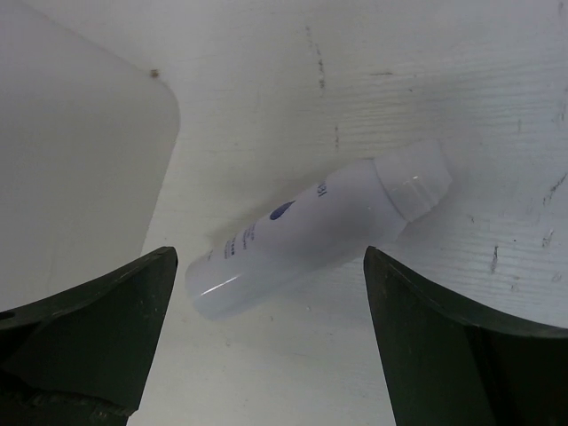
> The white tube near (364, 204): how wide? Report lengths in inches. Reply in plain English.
The true width of the white tube near (364, 204) is 1.5 in.
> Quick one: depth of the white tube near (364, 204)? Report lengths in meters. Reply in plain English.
The estimated depth of the white tube near (364, 204) from the camera is 0.155 m.
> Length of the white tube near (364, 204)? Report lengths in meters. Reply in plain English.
Tip to tip, the white tube near (364, 204) measures about 0.155 m.
